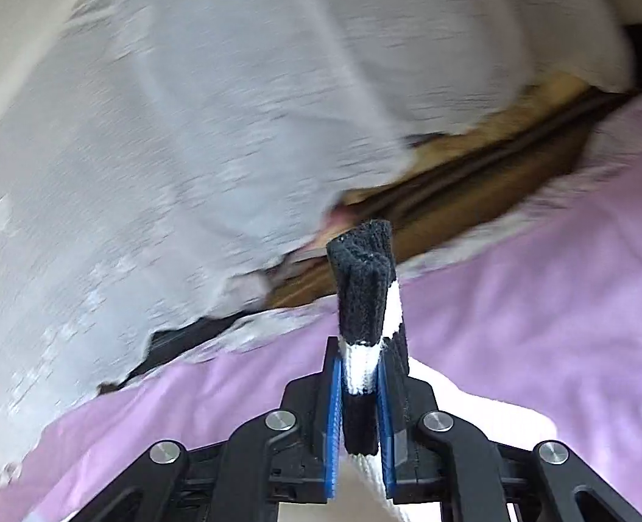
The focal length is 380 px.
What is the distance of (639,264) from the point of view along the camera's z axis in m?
0.216

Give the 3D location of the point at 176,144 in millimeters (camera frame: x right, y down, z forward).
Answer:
(-213, -168, 502)

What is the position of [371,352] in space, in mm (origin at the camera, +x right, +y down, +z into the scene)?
(14, 25, 99)

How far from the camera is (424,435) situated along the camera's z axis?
73 millimetres

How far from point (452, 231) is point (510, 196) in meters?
0.096

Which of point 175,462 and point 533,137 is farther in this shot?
point 533,137

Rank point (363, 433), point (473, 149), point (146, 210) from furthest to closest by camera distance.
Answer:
point (146, 210) → point (473, 149) → point (363, 433)

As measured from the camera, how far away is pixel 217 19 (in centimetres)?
42.4

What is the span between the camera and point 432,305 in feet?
1.064

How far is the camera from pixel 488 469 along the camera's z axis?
5.9 centimetres

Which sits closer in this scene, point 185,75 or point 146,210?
point 185,75

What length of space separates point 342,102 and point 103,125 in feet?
1.260

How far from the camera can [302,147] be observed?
479 mm

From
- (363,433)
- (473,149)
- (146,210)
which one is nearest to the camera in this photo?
(363,433)

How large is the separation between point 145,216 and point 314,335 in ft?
1.175

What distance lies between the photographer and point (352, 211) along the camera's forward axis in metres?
0.545

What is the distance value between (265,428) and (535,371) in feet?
0.730

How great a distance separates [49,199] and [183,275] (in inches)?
11.98

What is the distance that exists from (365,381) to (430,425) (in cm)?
2.9

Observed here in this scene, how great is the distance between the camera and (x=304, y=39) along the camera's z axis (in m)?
0.416

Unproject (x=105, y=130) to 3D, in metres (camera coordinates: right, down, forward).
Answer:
(-0.352, -0.204, 0.505)

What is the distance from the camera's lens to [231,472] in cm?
6.4

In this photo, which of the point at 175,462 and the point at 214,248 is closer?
the point at 175,462
